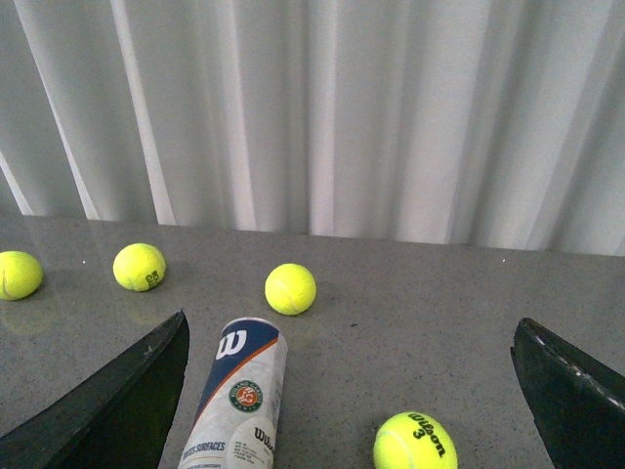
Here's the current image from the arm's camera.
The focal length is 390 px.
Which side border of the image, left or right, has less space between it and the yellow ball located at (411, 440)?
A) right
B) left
A) right

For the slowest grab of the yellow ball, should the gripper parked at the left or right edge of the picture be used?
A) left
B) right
A) left

